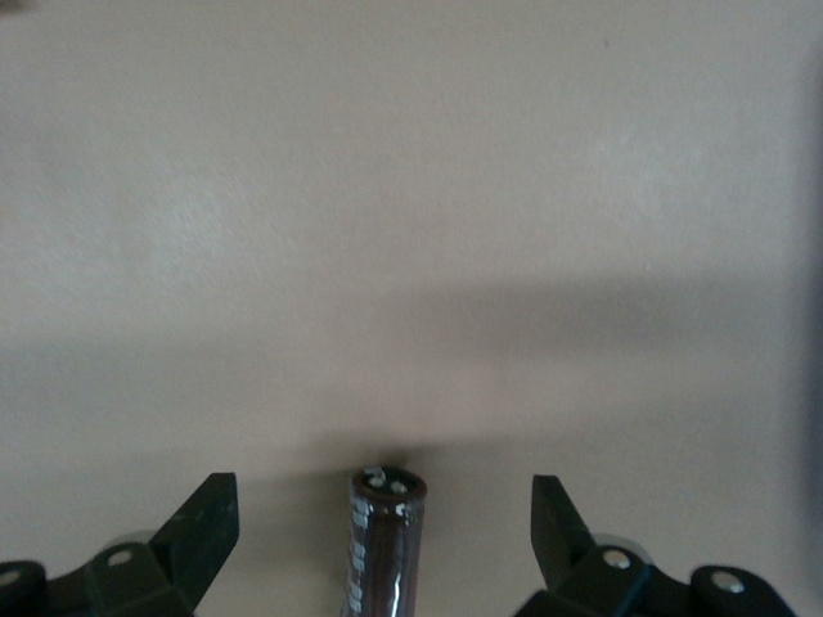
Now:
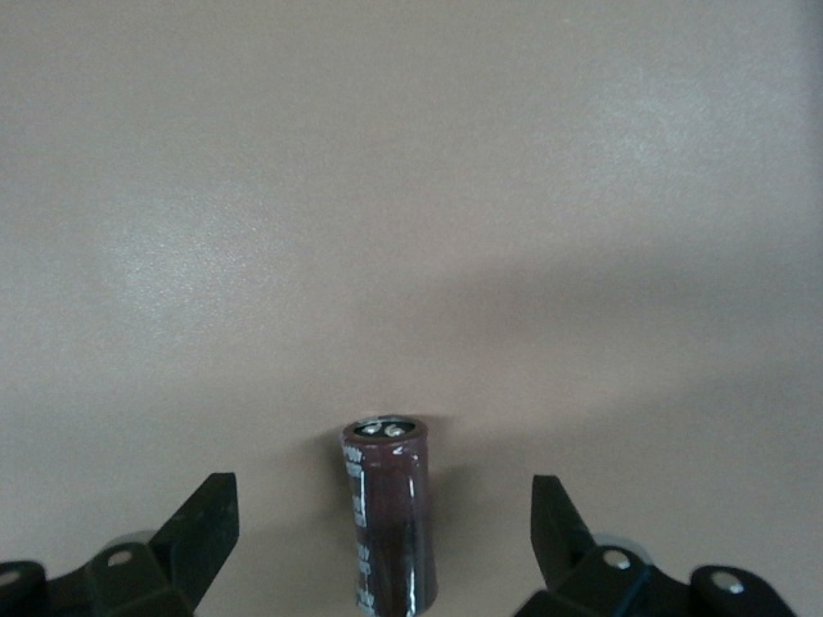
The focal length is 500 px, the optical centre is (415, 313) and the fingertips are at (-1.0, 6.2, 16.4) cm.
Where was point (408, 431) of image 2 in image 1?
[410, 490]
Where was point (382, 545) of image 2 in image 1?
[374, 588]
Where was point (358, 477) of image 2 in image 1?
[362, 527]
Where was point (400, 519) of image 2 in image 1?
[393, 567]
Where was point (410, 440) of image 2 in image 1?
[412, 500]
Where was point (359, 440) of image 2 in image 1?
[367, 494]
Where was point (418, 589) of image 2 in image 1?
[399, 614]
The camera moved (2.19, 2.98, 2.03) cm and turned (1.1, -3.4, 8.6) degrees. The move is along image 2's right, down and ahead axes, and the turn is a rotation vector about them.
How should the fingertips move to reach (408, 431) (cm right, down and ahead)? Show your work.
Same point in image 1: (410, 490)
Lens distortion: small
With the camera's turn undone = (410, 490) rotated by (-1.1, 3.4, -8.6) degrees = (467, 498)
Disparity in y = 498 − 431 = 67 px
Pixels from centre = 498 − 313 = 185 px
Depth = (focal length × move down − pixels from centre × move ahead) / disparity = (500 × 2.98 − 185 × 2.03) / 67 = (1490 − 375.55) / 67 = 1114.45 / 67 = 16.6 cm
Right of the camera = (x − centre x) × depth / focal length = (408 − 415) × 16.6 / 500 = -0.2 cm
Down from the camera = (y − centre y) × depth / focal length = (431 − 313) × 16.6 / 500 = 3.9 cm
Offset = (right, down, depth) − fingertips = (-0.2, 3.9, 16.6) − (-1.0, 6.2, 16.4) = (0.8, -2.3, 0.2) cm
Between the fingers? no
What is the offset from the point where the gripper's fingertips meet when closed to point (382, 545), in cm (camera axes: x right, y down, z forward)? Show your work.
Same point in image 1: (374, 588)
Lens distortion: small
With the camera's turn undone = (374, 588) rotated by (-1.1, 3.4, -8.6) degrees = (446, 601)
Disparity in x = 446 − 382 = 64 px
Pixels from centre = 446 − 415 = 31 px
Depth = (focal length × move right − pixels from centre × move ahead) / disparity = (500 × 2.19 − 31 × 2.03) / 64 = (1095 − 62.93) / 64 = 1032.07 / 64 = 16.1 cm
Right of the camera = (x − centre x) × depth / focal length = (382 − 415) × 16.1 / 500 = -1.1 cm
Down from the camera = (y − centre y) × depth / focal length = (545 − 313) × 16.1 / 500 = 7.5 cm
Offset = (right, down, depth) − fingertips = (-1.1, 7.5, 16.1) − (-1.0, 6.2, 16.4) = (-0.1, 1.3, -0.3) cm
Between the fingers? maybe
